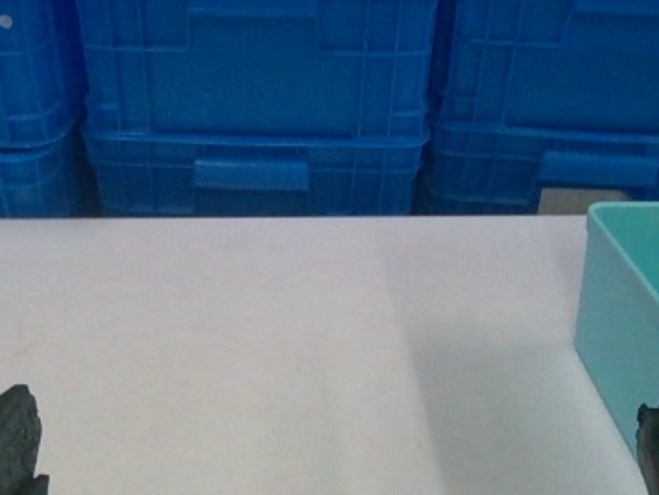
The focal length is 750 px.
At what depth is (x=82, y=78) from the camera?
2.114 feet

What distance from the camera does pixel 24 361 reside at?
0.469 meters

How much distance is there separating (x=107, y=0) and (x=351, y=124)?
0.225 m

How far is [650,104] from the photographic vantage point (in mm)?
677

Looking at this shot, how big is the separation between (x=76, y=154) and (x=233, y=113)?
15.0 centimetres

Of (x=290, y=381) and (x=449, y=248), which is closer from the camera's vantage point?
(x=290, y=381)

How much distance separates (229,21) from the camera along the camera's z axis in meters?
0.591

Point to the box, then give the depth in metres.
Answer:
(628, 301), 0.409 metres

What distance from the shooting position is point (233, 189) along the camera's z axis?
2.180 feet

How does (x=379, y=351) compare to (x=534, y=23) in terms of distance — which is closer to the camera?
(x=379, y=351)

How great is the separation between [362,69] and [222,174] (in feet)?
0.495

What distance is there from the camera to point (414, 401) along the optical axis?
45.3 cm

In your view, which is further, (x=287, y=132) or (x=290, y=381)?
(x=287, y=132)

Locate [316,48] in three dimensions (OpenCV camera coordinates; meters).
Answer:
(-0.011, -0.163, 0.608)

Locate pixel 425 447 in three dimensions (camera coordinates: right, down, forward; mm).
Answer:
(52, 111, 421)

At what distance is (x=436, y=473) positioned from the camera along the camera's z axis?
1.331 ft

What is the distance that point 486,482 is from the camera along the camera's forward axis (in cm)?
40.2

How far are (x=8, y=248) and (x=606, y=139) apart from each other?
1.719 feet
